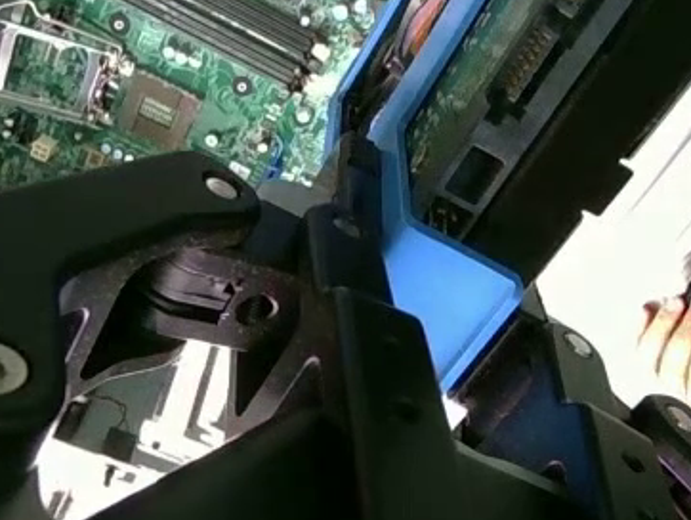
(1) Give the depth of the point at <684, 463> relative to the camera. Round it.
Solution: 11 centimetres
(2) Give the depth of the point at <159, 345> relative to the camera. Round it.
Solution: 11 centimetres
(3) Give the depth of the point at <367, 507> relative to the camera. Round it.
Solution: 7 centimetres
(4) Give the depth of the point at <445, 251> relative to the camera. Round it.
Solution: 13 centimetres
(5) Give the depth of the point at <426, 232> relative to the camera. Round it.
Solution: 13 centimetres
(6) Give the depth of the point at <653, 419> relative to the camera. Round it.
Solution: 12 centimetres
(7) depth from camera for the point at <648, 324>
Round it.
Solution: 53 centimetres
